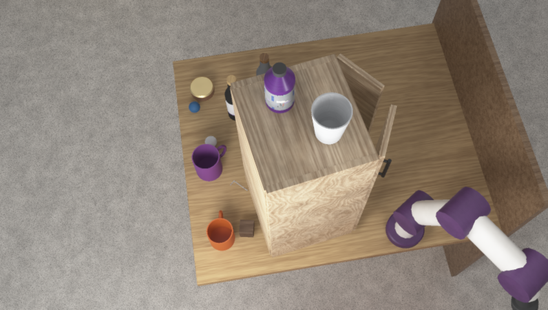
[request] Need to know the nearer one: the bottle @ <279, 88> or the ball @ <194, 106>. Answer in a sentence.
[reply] That's the bottle.
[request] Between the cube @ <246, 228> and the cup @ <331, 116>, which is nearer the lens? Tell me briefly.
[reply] Looks like the cup.
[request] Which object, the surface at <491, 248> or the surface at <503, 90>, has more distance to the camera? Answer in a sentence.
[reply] My answer is the surface at <503, 90>.
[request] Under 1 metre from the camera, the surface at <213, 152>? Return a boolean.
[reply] false
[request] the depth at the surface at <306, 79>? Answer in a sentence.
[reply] The surface at <306, 79> sits about 1.38 metres away.
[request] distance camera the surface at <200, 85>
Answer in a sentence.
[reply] The depth is 2.03 metres.
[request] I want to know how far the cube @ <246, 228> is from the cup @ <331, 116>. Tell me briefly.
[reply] ~0.63 metres
